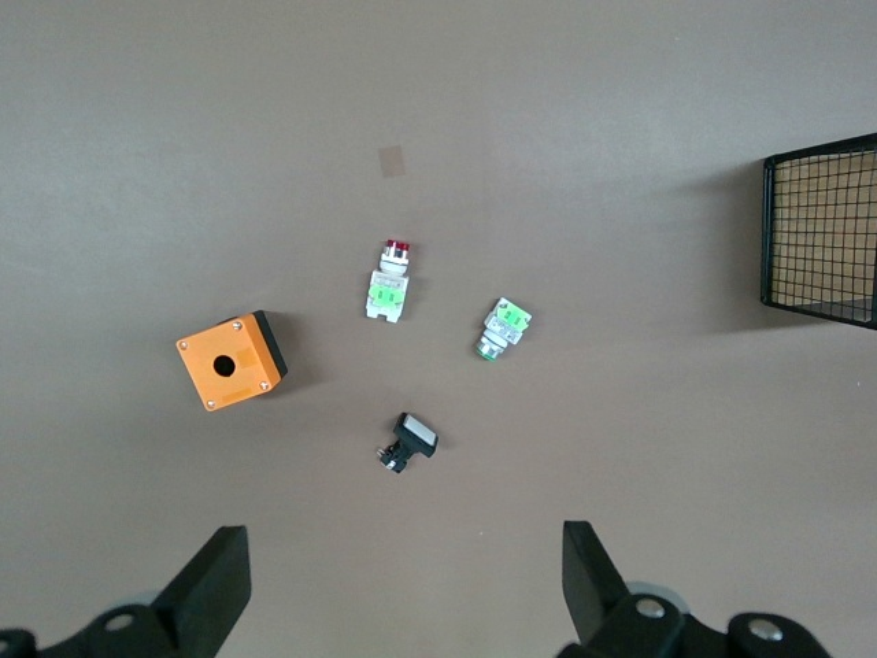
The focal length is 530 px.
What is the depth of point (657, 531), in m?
0.634
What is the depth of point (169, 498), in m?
0.613
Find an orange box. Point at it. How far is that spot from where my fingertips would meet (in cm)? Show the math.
Where the fingertips would meet: pixel (409, 535), depth ≈ 16.4 cm
Orange box: pixel (233, 359), depth ≈ 51.8 cm
Forward = object depth − fingertip depth = 51.8 − 16.4 = 35.4 cm
Right of the fingertips ≈ -19.4 cm
Down from the fingertips ≈ -3.8 cm
Straight-line distance = √(forward² + right² + down²) = √(35.4² + (-19.4)² + (-3.8)²) = 40.5 cm
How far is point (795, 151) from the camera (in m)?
0.510
